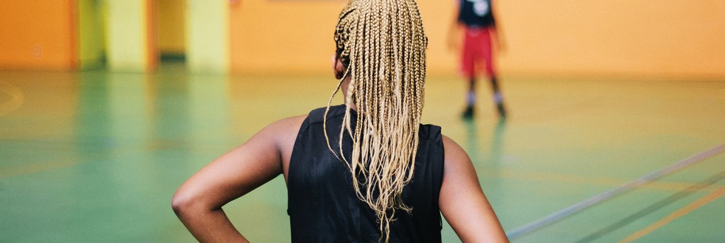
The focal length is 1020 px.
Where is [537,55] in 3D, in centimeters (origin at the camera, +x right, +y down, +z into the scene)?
(305, -116, 1770)

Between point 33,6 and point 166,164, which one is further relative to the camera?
point 33,6

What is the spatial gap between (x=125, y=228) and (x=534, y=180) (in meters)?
2.94

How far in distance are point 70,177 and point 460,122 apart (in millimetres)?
4627

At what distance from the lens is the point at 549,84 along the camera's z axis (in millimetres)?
16033

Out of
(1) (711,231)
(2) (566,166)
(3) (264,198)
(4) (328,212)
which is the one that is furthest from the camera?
(2) (566,166)

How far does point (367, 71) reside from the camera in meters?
2.07

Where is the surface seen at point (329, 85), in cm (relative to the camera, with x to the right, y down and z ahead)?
(-52, -58, 1635)

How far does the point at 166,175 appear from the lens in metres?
7.58

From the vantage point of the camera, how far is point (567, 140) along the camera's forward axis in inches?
371

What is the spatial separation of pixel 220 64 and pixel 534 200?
46.3ft

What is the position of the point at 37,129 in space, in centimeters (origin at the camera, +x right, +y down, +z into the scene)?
(-328, 8, 1033)

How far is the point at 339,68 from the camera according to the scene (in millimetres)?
2148

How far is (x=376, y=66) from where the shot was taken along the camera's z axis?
2.06m

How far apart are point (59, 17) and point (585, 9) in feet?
34.1

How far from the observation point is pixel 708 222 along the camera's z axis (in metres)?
5.78

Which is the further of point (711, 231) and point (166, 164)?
point (166, 164)

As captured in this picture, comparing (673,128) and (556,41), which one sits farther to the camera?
(556,41)

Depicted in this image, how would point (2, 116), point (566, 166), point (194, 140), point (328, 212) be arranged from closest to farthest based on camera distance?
point (328, 212)
point (566, 166)
point (194, 140)
point (2, 116)

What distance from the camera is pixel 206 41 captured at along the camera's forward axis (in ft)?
65.4

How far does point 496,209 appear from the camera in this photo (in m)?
6.23

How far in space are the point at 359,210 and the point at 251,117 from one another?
31.2 feet

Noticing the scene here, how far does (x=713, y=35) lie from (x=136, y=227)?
43.0ft
